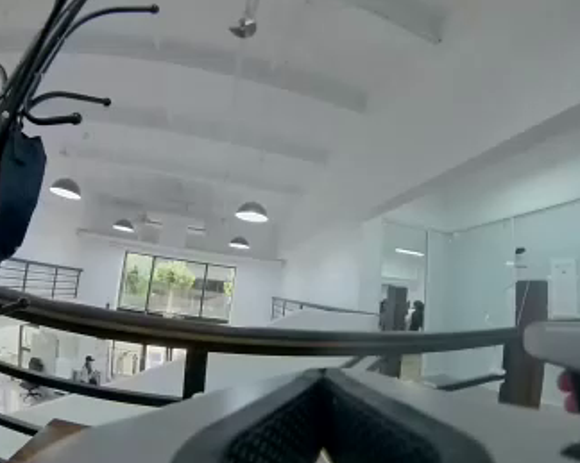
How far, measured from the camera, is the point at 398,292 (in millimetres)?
2467

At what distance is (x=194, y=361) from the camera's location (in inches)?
27.27

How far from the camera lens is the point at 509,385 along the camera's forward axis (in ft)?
3.27

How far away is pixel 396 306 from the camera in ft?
7.97

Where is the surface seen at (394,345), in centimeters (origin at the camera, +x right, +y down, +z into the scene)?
(35.3, 39.3, 83.8)

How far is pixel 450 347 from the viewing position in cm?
90.0

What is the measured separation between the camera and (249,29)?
1729 millimetres

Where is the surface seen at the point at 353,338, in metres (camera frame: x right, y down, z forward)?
(0.200, 0.345, 0.812)

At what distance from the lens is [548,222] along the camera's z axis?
8.066 ft

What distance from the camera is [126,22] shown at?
2.35 metres

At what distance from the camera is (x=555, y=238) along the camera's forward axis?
7.662 ft
